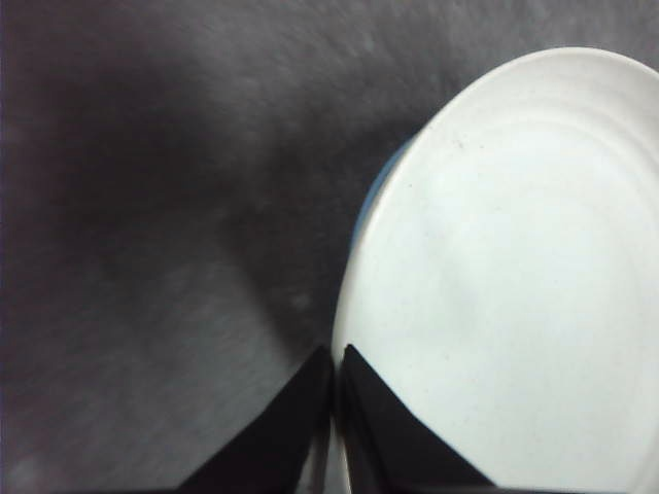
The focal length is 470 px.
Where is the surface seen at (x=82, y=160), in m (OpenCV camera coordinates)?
(-0.112, -0.039, 0.208)

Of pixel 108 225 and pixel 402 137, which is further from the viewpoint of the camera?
pixel 402 137

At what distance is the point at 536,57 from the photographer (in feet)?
0.47

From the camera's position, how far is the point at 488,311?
0.535 ft

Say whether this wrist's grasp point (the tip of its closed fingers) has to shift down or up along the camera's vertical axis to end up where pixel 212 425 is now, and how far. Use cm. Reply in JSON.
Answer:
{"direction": "down", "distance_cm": 4.9}

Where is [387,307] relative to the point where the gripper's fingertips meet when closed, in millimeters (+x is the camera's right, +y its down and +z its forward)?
(14, -12, 18)

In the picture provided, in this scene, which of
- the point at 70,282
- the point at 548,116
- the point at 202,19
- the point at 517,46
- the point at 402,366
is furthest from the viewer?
the point at 517,46

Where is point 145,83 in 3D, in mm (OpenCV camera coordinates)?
(-91, -78, 222)

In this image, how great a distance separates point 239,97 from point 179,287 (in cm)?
10.0

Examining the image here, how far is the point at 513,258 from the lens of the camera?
168 millimetres

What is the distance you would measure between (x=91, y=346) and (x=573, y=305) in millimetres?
196

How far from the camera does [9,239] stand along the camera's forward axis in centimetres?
19.3

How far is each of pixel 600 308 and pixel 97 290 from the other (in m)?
0.21

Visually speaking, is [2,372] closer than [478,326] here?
No

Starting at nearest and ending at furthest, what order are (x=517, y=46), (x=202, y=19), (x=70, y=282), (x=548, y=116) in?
(x=548, y=116) → (x=70, y=282) → (x=202, y=19) → (x=517, y=46)

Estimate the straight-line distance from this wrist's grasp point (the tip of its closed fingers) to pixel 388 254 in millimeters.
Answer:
36

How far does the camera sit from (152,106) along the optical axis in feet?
0.73

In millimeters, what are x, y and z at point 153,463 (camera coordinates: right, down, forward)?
(-77, 91, 197)

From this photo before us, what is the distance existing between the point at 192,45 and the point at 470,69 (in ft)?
0.54

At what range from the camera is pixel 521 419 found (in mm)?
171

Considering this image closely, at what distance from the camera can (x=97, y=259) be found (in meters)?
0.20

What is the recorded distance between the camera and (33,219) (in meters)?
0.20

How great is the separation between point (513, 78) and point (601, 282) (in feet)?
0.32

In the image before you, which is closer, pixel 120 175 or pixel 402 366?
pixel 402 366

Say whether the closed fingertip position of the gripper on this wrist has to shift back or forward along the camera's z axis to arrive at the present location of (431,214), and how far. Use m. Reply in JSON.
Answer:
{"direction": "forward", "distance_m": 0.026}

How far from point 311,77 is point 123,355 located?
16.6 cm

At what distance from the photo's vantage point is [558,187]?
17.8 cm
